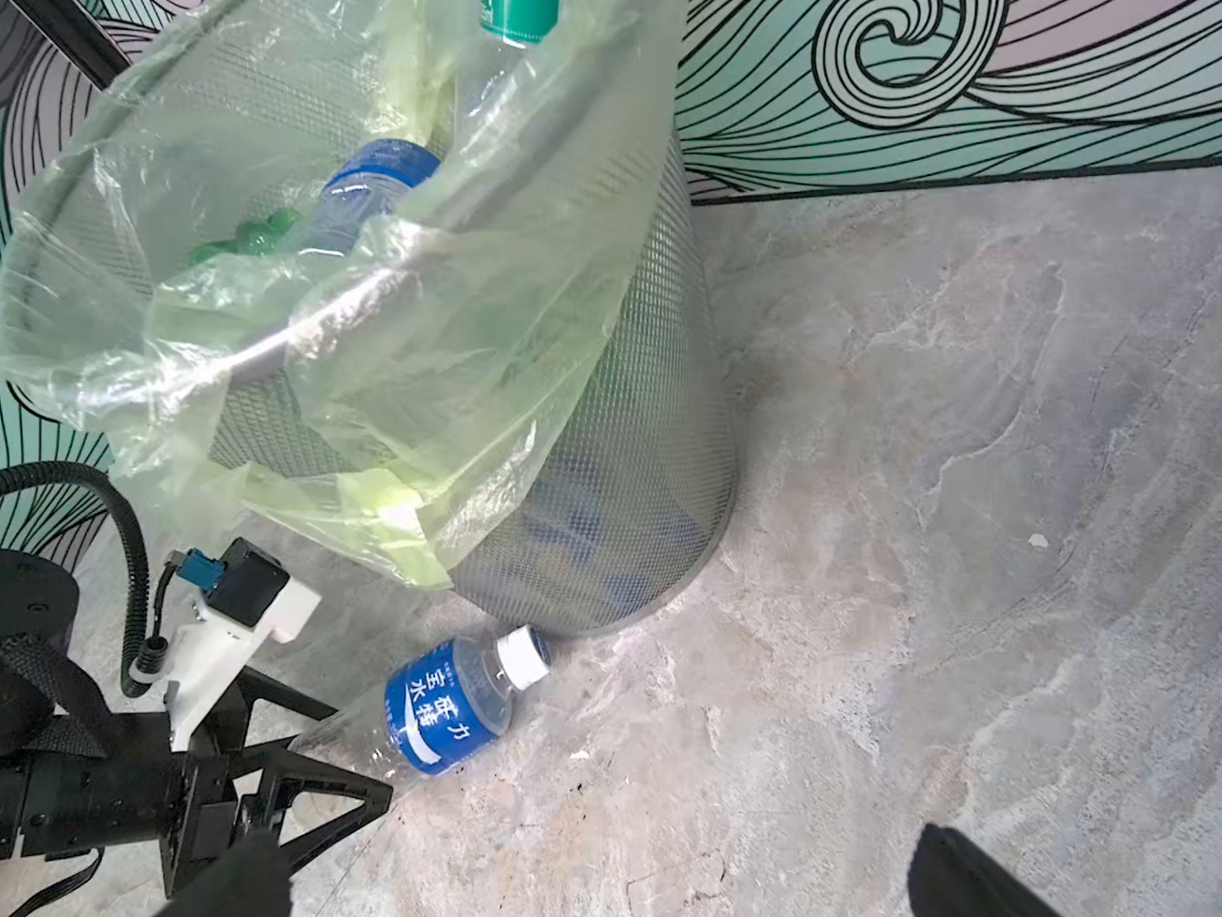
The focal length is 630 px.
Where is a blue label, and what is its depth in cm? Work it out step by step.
Location: (437, 730)
Endpoints: (389, 733), (465, 697)
Span in the image = √((465 − 389)² + (733 − 697)²) = 84 px
Actual span ≈ 4.6 cm
Distance = focal length × actual span ÷ span in the image = 630 × 4.6 ÷ 84 = 34.5 cm
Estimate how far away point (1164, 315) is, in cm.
36.1
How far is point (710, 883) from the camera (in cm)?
32.0
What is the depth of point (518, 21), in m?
0.235
